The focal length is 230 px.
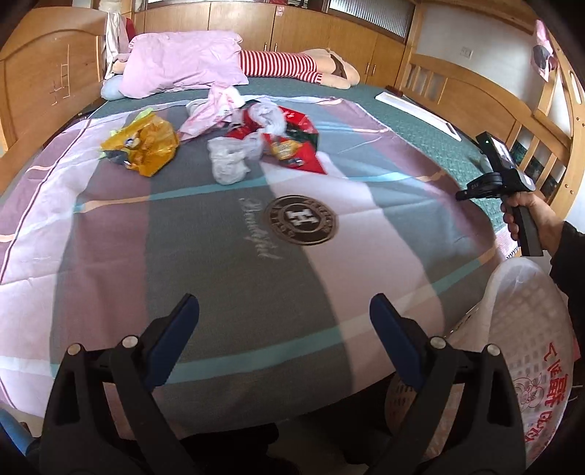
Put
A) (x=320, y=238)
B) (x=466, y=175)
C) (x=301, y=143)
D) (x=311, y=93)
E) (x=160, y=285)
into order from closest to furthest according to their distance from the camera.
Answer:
(x=160, y=285), (x=320, y=238), (x=301, y=143), (x=466, y=175), (x=311, y=93)

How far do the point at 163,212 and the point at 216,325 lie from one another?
14.2cm

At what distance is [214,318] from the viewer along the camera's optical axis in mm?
162

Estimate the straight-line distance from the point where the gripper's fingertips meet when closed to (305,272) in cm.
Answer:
7.4

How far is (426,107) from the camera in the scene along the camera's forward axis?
120.8 centimetres

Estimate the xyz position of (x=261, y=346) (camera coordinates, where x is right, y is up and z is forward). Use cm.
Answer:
(-1.6, -8.4, 15.4)

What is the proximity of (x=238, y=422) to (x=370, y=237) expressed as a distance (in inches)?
8.83

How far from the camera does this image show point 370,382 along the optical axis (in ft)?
0.463

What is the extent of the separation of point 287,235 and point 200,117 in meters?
0.265

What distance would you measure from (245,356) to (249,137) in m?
0.246

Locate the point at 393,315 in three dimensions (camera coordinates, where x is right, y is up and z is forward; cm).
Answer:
(4.8, -3.5, 8.6)

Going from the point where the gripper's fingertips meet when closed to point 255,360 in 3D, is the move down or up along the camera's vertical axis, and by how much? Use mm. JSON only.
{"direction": "down", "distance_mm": 57}

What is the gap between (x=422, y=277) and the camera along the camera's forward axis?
21.4cm

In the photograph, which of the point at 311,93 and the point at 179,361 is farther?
the point at 311,93

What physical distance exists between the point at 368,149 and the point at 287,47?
46.87 inches

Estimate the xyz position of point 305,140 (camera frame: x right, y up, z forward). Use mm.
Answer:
(31, 137, 304)

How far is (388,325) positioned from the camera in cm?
8.6

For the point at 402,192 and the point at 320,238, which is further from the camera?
the point at 402,192

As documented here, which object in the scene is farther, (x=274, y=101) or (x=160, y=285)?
(x=274, y=101)

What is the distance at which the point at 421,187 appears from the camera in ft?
1.132

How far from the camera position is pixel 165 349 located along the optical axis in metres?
0.070

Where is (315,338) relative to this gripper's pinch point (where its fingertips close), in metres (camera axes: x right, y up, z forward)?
(0.026, -0.047, 0.033)

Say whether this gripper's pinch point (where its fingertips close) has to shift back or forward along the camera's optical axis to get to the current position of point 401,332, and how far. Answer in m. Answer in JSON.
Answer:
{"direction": "back", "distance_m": 0.055}

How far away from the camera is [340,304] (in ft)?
0.607

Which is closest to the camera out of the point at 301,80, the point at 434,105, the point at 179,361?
the point at 179,361

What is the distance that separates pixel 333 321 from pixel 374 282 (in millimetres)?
60

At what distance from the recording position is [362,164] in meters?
0.357
